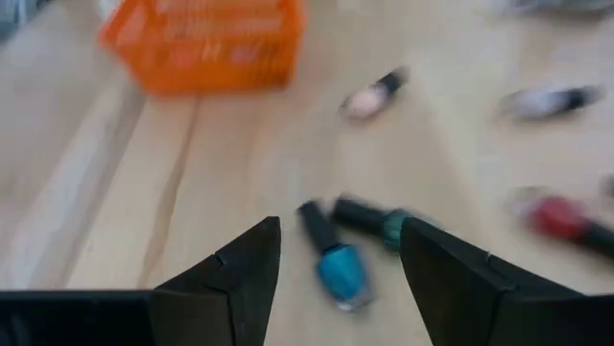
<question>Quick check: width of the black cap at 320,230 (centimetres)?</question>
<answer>1.3 centimetres.</answer>
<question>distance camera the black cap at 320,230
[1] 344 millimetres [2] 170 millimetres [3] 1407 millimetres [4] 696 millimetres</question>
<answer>2</answer>
